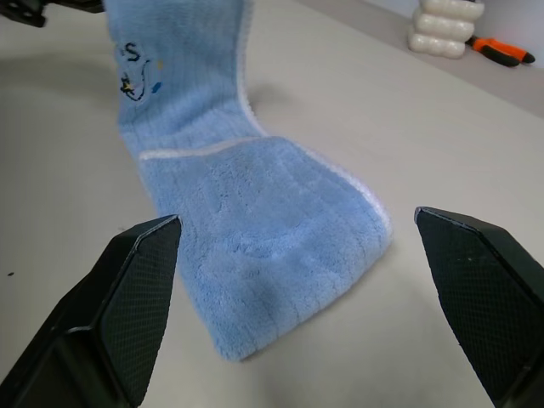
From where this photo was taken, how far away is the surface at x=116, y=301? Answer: 6.2 centimetres
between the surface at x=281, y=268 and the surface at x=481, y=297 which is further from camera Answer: the surface at x=281, y=268
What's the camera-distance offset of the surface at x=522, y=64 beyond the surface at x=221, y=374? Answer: 39.9 centimetres
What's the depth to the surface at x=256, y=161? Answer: 23.6 centimetres
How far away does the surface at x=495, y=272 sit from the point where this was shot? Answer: 6.8 centimetres
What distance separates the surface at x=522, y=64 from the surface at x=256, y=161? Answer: 56.3 centimetres
